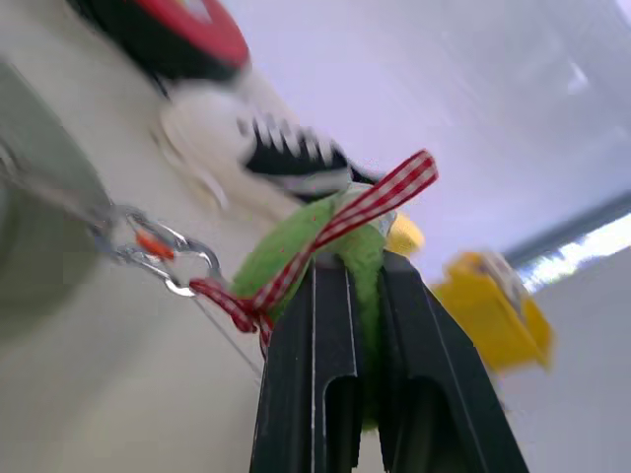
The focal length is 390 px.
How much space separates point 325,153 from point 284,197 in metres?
0.061

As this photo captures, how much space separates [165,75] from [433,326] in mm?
424

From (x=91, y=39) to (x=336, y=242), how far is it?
0.446 m

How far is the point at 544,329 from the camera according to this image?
0.540 m

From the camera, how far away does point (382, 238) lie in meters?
0.082

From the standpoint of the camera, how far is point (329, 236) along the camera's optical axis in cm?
8.5

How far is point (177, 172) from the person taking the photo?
0.372 meters

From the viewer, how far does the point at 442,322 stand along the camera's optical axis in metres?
0.065

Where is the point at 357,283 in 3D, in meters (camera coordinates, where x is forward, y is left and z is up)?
(0.074, -0.009, -0.009)

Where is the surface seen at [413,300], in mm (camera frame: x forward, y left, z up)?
(69, -18, -11)

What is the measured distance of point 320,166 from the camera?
1.263 ft

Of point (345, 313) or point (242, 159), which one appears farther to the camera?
point (242, 159)

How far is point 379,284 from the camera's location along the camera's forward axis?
74 mm

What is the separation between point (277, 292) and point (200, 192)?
0.995ft

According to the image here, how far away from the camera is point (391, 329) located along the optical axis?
0.210ft

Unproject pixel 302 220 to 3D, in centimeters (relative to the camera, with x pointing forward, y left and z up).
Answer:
(10.1, 0.2, 0.4)

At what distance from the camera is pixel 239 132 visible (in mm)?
370

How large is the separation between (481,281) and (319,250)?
0.485 meters

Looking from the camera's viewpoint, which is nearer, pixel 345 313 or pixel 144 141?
pixel 345 313
